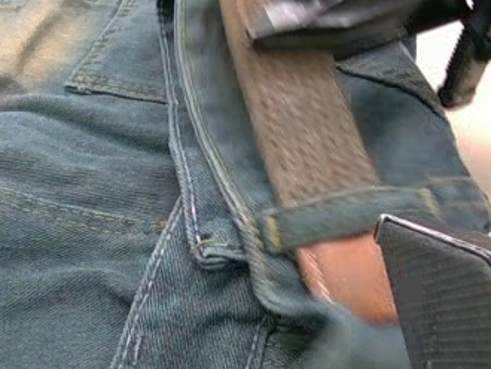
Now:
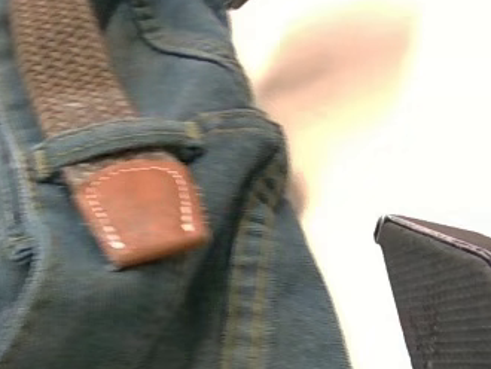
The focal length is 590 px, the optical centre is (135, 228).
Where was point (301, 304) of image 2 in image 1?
hidden
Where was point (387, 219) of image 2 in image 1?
on the gripper
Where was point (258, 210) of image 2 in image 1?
hidden
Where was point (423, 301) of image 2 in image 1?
on the gripper
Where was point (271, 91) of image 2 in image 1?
hidden
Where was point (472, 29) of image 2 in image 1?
out of view
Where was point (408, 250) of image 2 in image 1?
on the gripper
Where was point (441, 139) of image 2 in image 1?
out of view
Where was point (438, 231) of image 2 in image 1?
on the gripper
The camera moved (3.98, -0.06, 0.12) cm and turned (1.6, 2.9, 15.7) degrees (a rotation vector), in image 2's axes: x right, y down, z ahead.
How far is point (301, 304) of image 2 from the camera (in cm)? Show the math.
Same point in image 1: hidden, so can't triangulate
Depth by eye ≈ 18.1 cm
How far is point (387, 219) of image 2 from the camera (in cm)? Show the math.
Same point in image 1: it moves with the camera, so can't triangulate
Depth by eye ≈ 9.9 cm
